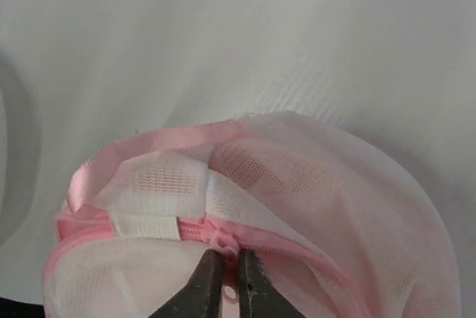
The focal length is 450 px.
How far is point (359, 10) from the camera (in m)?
0.219
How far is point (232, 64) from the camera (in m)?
0.257
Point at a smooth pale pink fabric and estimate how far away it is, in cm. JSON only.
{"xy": [257, 164], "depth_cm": 16.9}
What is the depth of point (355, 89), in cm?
22.2
